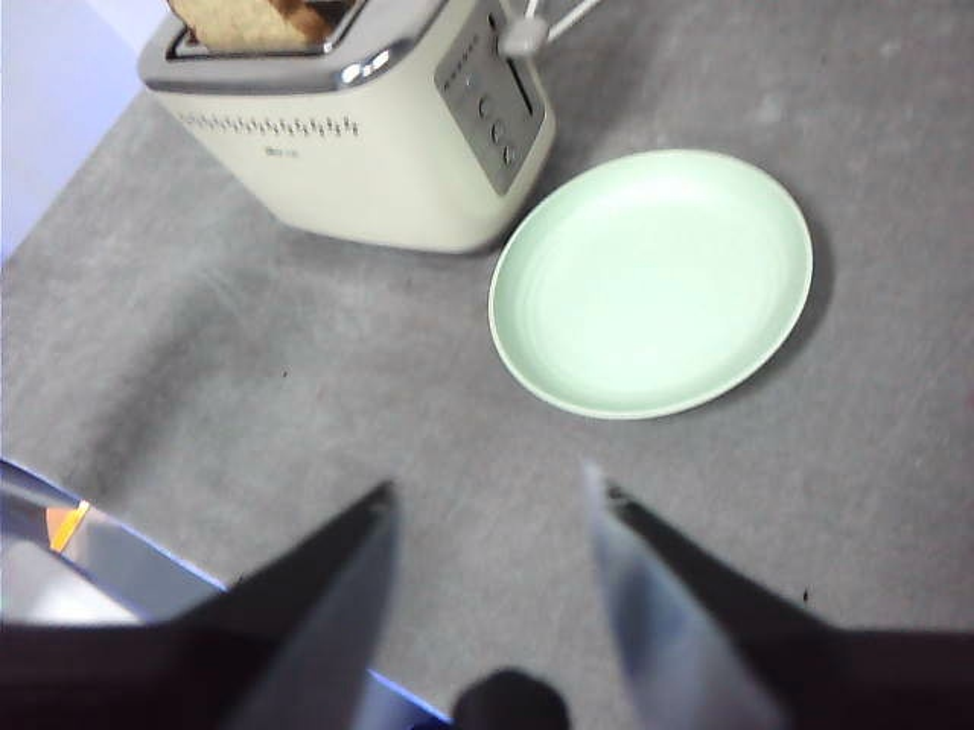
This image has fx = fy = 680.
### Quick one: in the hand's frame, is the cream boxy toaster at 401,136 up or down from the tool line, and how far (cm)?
Up by 5.1 centimeters.

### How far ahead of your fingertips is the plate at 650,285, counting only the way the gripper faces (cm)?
30.0 centimeters.

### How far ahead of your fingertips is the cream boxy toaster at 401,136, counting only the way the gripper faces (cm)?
31.1 centimeters.

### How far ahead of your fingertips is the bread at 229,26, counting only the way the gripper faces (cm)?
35.4 centimeters.

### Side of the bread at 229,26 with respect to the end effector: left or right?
Left.

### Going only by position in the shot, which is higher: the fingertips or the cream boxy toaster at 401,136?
The cream boxy toaster at 401,136.

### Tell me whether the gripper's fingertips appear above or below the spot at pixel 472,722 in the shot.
Above.

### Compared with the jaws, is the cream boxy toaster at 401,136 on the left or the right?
Left.

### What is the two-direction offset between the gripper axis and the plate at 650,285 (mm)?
Right by 95 millimeters; down by 37 millimeters.

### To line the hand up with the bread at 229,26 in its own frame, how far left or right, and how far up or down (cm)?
Left by 16.5 centimeters; up by 11.2 centimeters.

